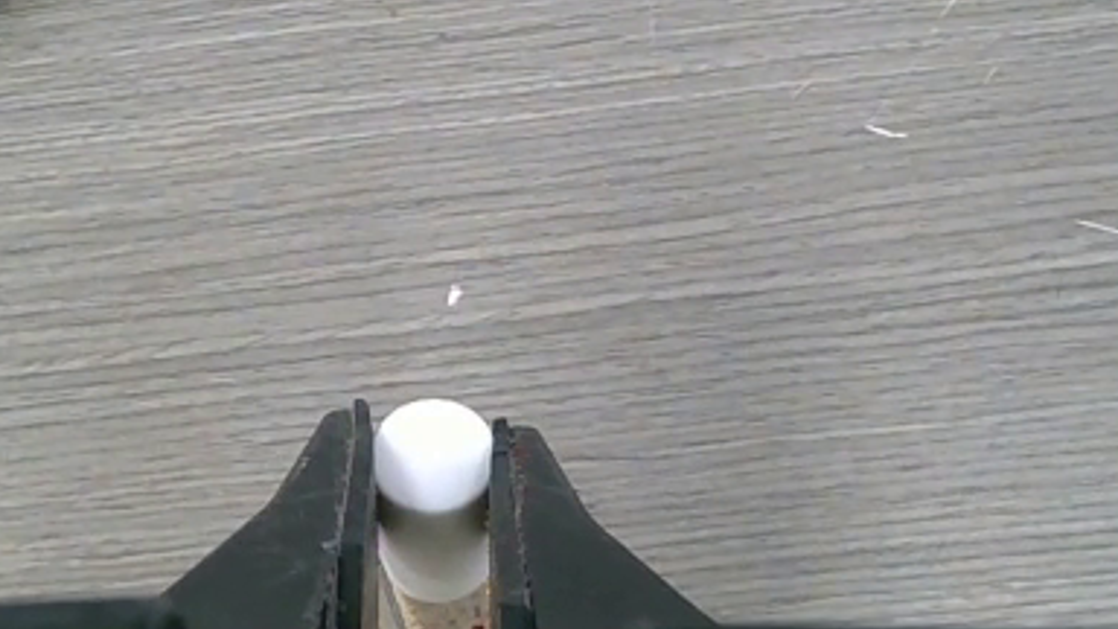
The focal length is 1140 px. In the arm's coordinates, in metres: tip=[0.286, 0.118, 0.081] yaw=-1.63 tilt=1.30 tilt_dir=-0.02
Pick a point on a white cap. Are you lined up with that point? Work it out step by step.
White cap: pixel (429, 461)
Where the gripper would land if it went straight down: (446, 459)
Gap right in the picture ≈ 0.000 m
Gap up in the picture ≈ -0.004 m
Picture right, in the arm's axes = (cos(yaw), sin(yaw)) = (cos(-1.63), sin(-1.63)) = (-0.059, -0.998)
Picture up, in the arm's axes = (-sin(yaw), cos(yaw)) = (0.998, -0.059)
Move = gap right × picture right + gap up × picture up = 0.000 × (-0.059, -0.998) + (-0.004) × (0.998, -0.059) = (-0.004, 0.000) m
New position = tip + move = (0.286, 0.118) + (-0.004, 0.000) = (0.282, 0.118) m
Length of the move = √((-0.004)² + 0.000²) = 0.004 m
Lined up (within 0.02 m)? 0.004 < 0.02, so yes
